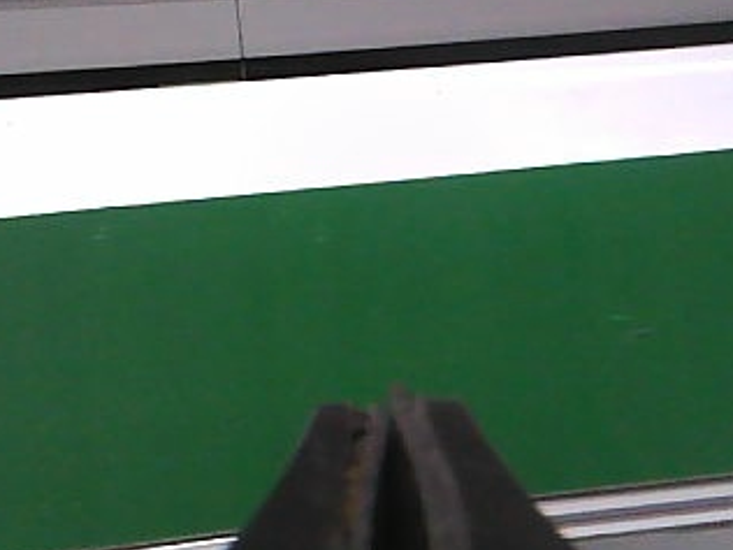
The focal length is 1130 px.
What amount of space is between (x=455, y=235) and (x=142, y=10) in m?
0.254

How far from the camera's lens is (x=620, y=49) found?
24.74 inches

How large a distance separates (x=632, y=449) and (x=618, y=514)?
0.064 ft

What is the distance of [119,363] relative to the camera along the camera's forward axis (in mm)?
376

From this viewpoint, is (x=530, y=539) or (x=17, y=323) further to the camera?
(x=17, y=323)

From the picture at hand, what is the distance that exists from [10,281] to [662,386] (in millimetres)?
226

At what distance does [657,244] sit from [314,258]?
0.124 metres

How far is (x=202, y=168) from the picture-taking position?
0.557m

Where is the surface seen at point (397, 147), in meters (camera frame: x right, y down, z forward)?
(0.016, -0.064, 0.567)

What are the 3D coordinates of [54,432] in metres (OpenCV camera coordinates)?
(-0.096, 0.048, 0.356)

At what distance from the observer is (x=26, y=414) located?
362mm

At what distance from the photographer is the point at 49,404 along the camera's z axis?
36.5 centimetres

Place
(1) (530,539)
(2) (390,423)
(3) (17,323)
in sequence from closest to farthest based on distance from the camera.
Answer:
1. (1) (530,539)
2. (2) (390,423)
3. (3) (17,323)

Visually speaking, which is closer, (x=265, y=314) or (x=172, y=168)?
(x=265, y=314)

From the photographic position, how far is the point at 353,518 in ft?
0.294

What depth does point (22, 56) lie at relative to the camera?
597 mm

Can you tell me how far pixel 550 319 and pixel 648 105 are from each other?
0.243 meters

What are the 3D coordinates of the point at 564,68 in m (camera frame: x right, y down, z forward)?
(0.108, -0.113, 0.615)

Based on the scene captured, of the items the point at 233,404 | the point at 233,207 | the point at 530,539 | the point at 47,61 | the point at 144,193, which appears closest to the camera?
the point at 530,539

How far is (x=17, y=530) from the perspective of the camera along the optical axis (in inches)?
13.07

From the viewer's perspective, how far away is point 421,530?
9.3 cm

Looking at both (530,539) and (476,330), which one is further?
(476,330)

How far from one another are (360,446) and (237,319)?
289 mm
